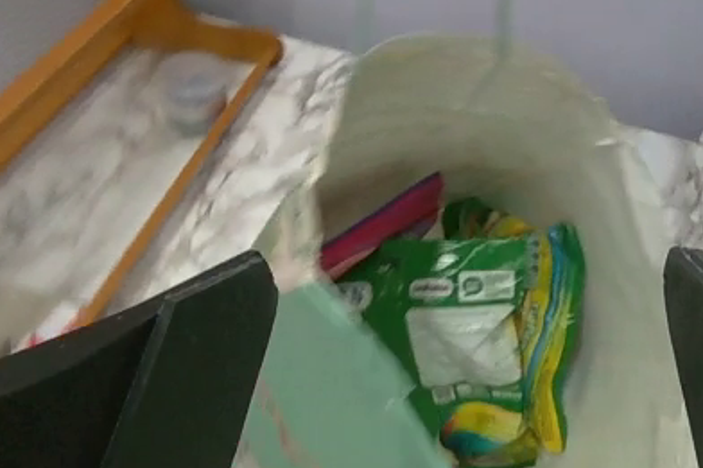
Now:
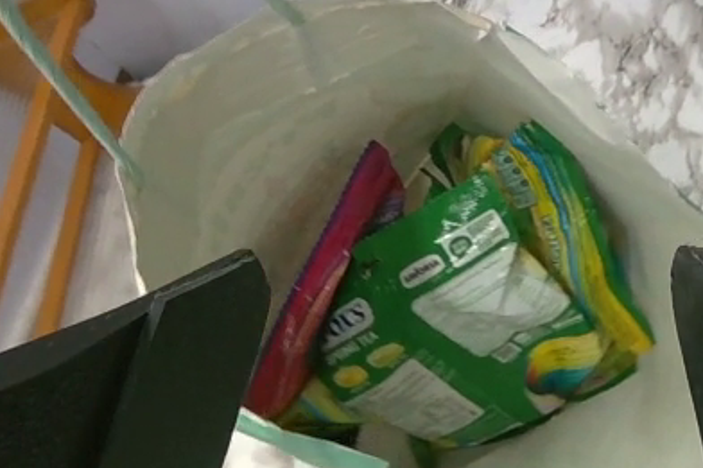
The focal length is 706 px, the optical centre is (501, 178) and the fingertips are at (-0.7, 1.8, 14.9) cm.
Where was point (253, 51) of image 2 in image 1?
[457, 58]
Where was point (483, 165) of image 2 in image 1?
[512, 237]
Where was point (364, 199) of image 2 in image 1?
[409, 211]
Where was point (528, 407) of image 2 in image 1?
[435, 451]
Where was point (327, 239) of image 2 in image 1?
[367, 224]
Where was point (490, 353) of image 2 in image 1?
[432, 388]
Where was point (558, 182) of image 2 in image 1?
[563, 281]
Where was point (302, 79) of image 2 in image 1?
[458, 96]
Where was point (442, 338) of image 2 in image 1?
[409, 352]
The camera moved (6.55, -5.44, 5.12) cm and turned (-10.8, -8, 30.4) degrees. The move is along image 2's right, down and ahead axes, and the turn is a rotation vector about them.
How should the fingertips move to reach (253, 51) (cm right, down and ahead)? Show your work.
Match in image 1: (457, 58)
Lens distortion: small
With the camera's turn undone = (457, 58) rotated by (10.8, 8, -30.4) degrees = (459, -63)
Shift in x = 459 - 253 = 206 px
Pixels from centre = 459 - 501 = -42 px
Depth = (focal length × move right - pixels from centre × move ahead) / shift = (706 × 6.55 - (-42) × 5.12) / 206 = (4624.3 - (-215.04)) / 206 = 4839.34 / 206 = 23.5 cm
Right of the camera = (x - centre x) × depth / focal length = (253 - 501) × 23.5 / 706 = -8.3 cm
Down from the camera = (y - centre y) × depth / focal length = (51 - 178) × 23.5 / 706 = -4.2 cm
Offset = (right, down, depth) - fingertips = (-8.3, -4.2, 23.5) - (-0.7, 1.8, 14.9) = (-7.6, -6.0, 8.6) cm
Is that point where the fingertips would close? no
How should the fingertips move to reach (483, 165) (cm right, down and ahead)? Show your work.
Match in image 1: (512, 237)
Lens distortion: small
With the camera's turn undone = (512, 237) rotated by (10.8, 8, -30.4) degrees = (601, 69)
Shift in x = 601 - 483 = 118 px
Pixels from centre = 601 - 501 = 100 px
Depth = (focal length × move right - pixels from centre × move ahead) / shift = (706 × 6.55 - 100 × 5.12) / 118 = (4624.3 - 512) / 118 = 4112.3 / 118 = 34.9 cm
Right of the camera = (x - centre x) × depth / focal length = (483 - 501) × 34.9 / 706 = -0.9 cm
Down from the camera = (y - centre y) × depth / focal length = (165 - 178) × 34.9 / 706 = -0.6 cm
Offset = (right, down, depth) - fingertips = (-0.9, -0.6, 34.9) - (-0.7, 1.8, 14.9) = (-0.2, -2.4, 20.0) cm
Is that point where the fingertips would close? no
